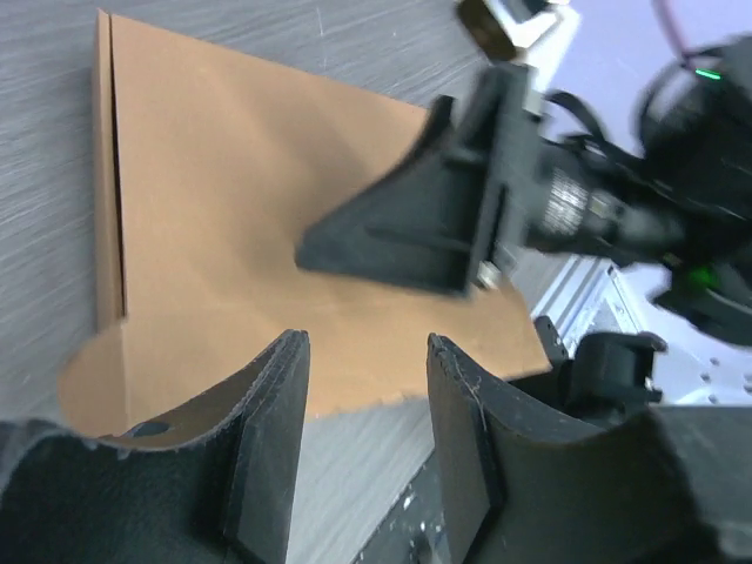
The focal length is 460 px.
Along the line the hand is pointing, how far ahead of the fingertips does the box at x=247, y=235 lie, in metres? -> Looks like 0.108 metres.
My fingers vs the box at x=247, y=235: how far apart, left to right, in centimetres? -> Just about 6.9 centimetres to the left.
